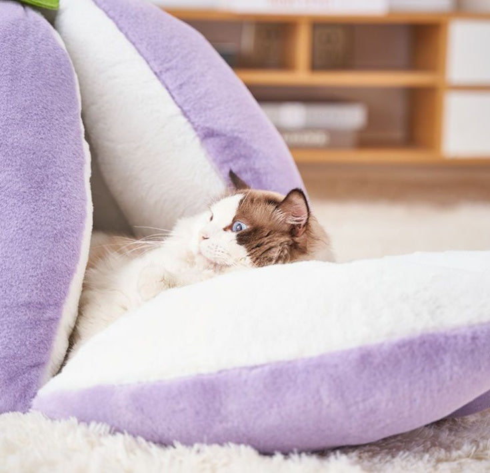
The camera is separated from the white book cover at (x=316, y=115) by 249 cm.
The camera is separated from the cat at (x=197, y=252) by 106 cm.
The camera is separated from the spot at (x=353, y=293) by 88 cm.
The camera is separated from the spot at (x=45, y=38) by 109 cm.
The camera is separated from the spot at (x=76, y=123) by 107 cm.
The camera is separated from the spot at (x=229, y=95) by 121 cm.
